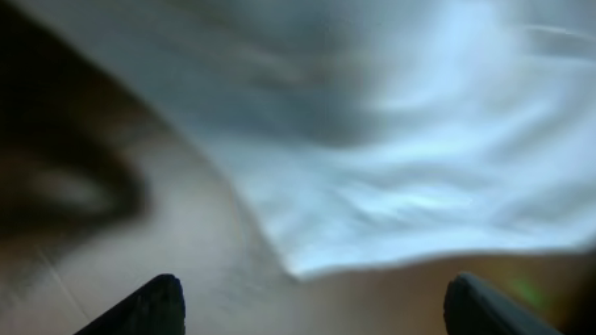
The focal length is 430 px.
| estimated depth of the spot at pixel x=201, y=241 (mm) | 125 |
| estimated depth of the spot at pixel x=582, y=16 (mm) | 157 |
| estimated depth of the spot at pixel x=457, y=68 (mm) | 140 |
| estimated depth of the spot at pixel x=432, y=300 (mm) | 184 |
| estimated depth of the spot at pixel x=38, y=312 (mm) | 113 |
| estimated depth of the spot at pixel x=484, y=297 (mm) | 79 |
